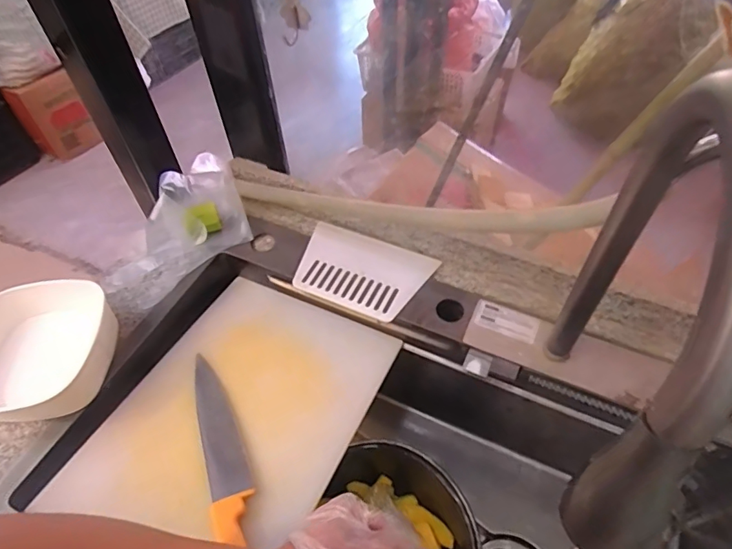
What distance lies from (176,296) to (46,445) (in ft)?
0.75

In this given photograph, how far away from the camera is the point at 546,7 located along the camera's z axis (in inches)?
80.88

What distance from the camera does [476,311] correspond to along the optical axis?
0.62m

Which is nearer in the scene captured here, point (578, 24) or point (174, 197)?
point (174, 197)

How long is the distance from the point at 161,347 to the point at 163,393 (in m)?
0.07

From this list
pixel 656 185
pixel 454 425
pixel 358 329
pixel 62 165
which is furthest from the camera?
pixel 62 165

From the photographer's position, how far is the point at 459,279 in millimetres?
657

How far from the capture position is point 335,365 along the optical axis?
0.65 m

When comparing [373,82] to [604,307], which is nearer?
[604,307]

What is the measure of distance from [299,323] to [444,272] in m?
0.22

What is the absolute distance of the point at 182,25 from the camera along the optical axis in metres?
2.30

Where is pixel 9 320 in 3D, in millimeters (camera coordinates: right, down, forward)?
(-452, 58, 610)

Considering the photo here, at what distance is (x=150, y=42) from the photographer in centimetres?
227.4

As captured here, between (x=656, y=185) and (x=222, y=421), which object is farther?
(x=222, y=421)

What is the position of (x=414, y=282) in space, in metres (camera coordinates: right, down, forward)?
(0.066, 0.011, 0.651)

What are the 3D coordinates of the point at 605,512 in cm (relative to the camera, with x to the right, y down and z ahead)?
(13.1, 13.0, 26.3)

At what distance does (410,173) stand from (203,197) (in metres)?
0.67

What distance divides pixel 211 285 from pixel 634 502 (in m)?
0.61

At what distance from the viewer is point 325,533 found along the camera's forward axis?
36.5cm

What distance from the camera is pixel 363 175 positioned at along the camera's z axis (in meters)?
1.31

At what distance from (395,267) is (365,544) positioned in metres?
0.37

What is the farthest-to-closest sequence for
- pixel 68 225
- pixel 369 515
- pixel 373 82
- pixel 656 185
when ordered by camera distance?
pixel 68 225 → pixel 373 82 → pixel 369 515 → pixel 656 185

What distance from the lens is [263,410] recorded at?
1.948ft
